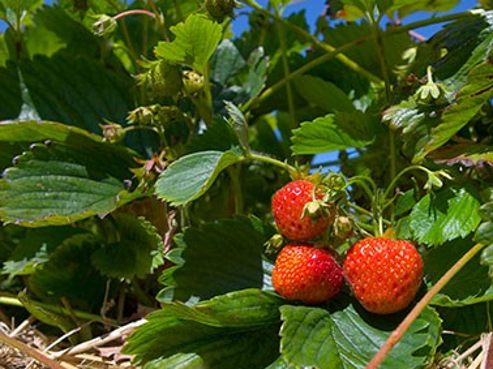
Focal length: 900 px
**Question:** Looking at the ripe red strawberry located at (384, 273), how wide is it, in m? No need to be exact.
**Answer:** Side to side, the width of the ripe red strawberry located at (384, 273) is about 0.03 m.

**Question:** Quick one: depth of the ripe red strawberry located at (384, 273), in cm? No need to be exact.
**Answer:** The estimated depth of the ripe red strawberry located at (384, 273) from the camera is 38 cm.

